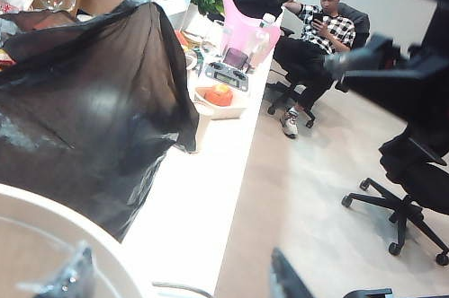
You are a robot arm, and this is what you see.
What is the distance that the fingertips are from the bag at (75, 126)?
31.9 centimeters.

